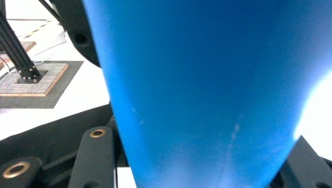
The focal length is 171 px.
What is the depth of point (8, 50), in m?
1.222
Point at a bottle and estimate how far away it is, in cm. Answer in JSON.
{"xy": [204, 85], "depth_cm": 4.1}
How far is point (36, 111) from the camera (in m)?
1.136
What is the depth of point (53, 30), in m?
2.107
